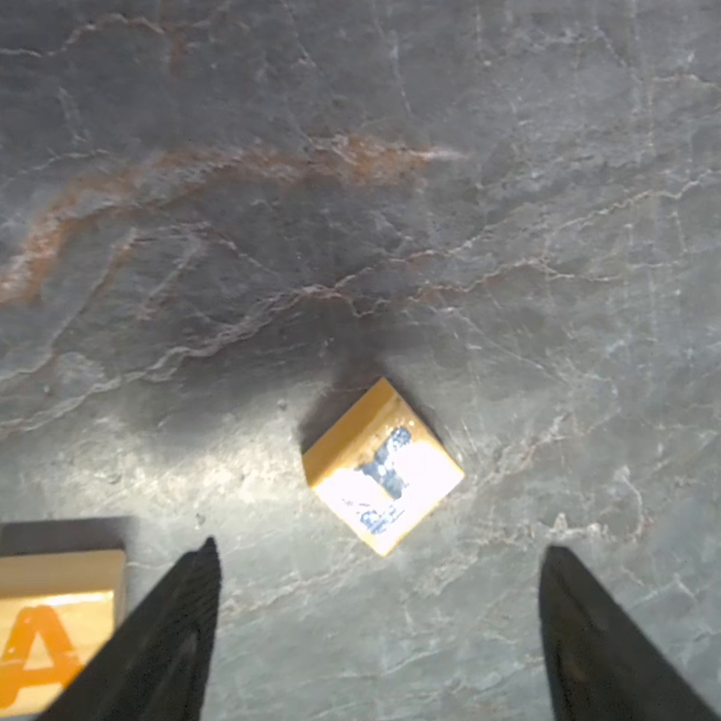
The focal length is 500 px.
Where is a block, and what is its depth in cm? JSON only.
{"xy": [381, 470], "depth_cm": 12.3}
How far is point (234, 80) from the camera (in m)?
0.11
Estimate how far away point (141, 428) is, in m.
0.12
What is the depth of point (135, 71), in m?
0.11
